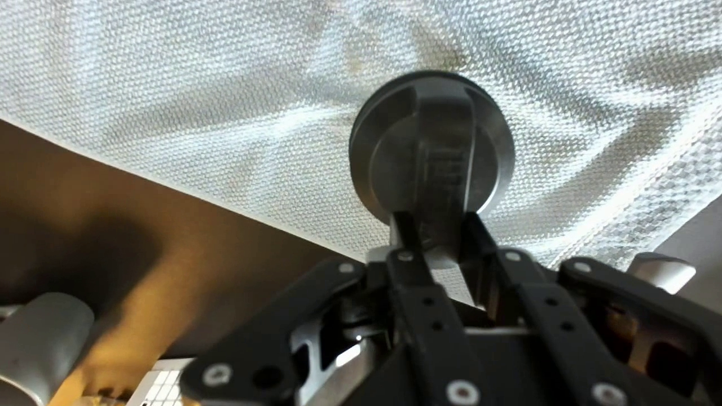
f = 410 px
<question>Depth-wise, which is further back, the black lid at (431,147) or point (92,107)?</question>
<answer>The farther one is point (92,107).</answer>
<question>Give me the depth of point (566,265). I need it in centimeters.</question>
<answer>That's 12.2 cm.</answer>
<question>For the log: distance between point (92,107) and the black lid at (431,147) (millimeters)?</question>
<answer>I get 303 mm.</answer>
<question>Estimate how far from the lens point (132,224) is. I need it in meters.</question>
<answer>I'd say 0.393 m.</answer>
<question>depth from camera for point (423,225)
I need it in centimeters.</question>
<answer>The depth is 16.0 cm.</answer>
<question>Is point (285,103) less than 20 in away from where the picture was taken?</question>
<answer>Yes</answer>
